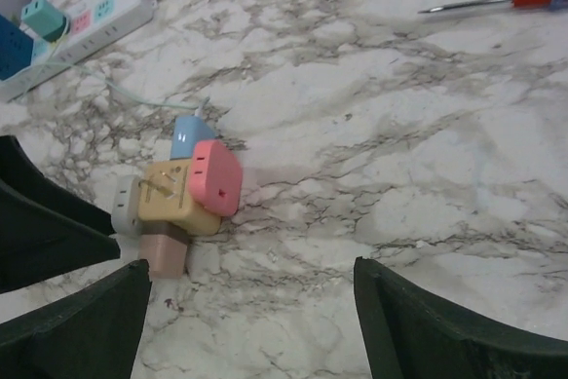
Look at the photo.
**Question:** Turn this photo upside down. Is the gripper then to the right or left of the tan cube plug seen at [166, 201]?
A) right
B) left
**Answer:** B)

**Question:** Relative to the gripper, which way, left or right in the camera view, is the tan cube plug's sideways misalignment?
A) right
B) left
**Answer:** B)

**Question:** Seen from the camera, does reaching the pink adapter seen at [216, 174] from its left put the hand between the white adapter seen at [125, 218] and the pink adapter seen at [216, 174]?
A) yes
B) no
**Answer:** A)

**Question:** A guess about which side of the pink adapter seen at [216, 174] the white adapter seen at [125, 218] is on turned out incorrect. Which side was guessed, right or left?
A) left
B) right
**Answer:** B)

